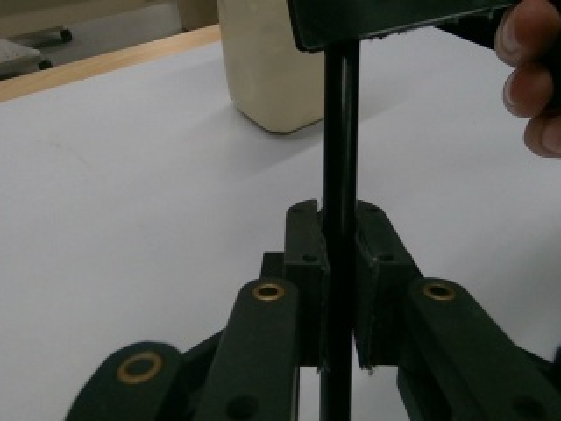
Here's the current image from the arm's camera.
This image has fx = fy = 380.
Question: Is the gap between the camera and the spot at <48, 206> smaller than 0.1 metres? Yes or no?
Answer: no

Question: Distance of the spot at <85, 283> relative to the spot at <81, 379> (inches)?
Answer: ~2.2 inches

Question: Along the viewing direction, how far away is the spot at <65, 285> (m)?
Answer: ~0.219 metres

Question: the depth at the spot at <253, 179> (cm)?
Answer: ~27.9 centimetres

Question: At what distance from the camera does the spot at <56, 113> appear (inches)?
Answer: ~13.5 inches

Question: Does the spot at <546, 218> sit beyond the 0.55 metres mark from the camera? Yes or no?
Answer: no

